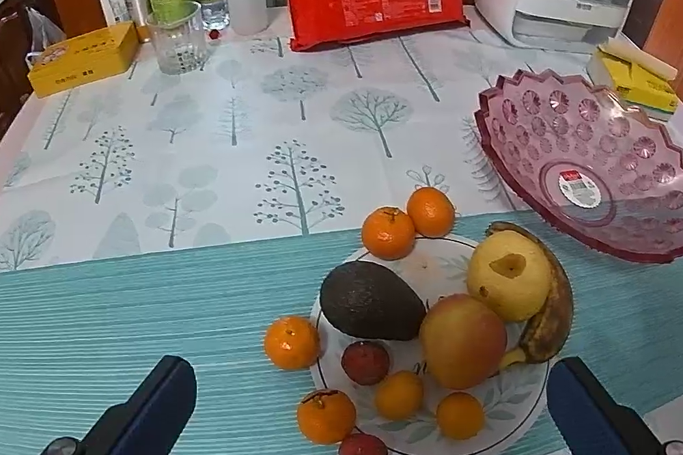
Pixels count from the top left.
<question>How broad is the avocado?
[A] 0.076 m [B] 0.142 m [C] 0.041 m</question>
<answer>A</answer>
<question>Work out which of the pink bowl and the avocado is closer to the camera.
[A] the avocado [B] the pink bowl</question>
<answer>A</answer>
